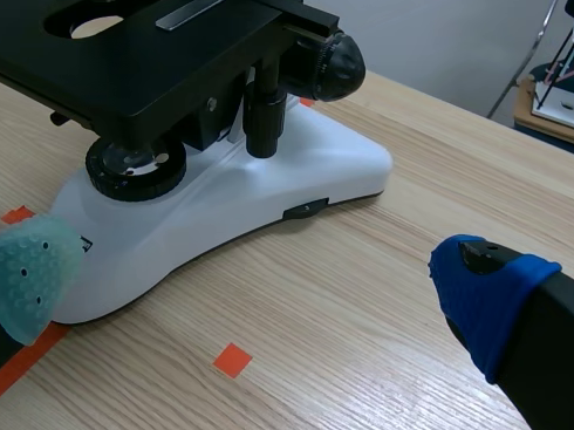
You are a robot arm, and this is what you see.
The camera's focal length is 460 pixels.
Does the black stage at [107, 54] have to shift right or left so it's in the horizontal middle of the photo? right
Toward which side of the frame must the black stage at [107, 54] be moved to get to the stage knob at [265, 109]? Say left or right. right
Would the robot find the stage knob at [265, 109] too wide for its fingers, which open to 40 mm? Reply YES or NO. NO
